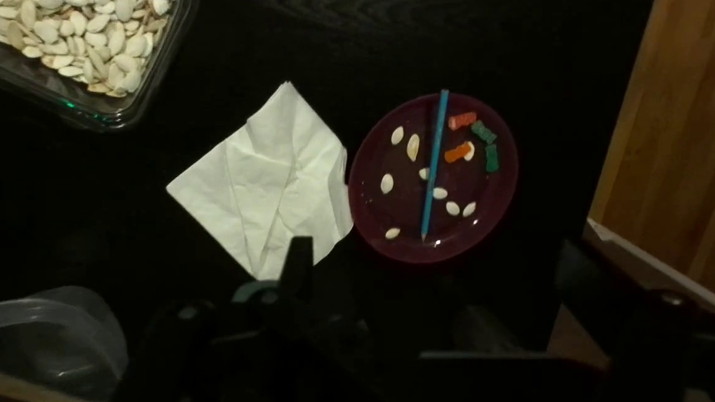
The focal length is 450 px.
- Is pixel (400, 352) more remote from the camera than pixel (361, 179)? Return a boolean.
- True
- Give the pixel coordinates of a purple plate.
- (405, 210)
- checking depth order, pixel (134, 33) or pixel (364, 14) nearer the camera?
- Pixel (134, 33)
